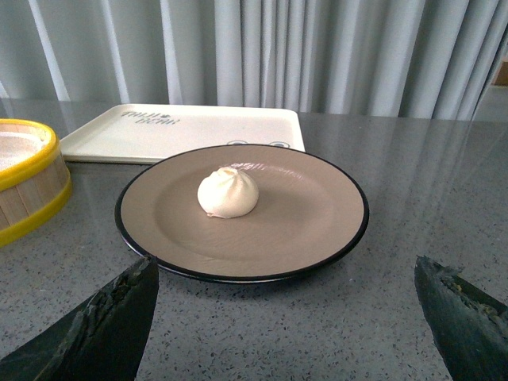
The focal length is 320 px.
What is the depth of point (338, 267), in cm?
28.0
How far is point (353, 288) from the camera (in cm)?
25.7
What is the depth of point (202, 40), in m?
0.66
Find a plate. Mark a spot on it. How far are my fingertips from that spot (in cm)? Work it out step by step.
Where the fingertips would meet: at (279, 265), depth ≈ 10.0 cm
Plate: at (309, 217), depth ≈ 30.1 cm
Ahead = object depth - fingertip depth = 30.1 - 10.0 = 20.1 cm
Right of the fingertips ≈ 4.5 cm
Down from the fingertips ≈ 0.0 cm
Straight-line distance = √(ahead² + right² + down²) = √(20.1² + 4.5² + 0.0²) = 20.6 cm
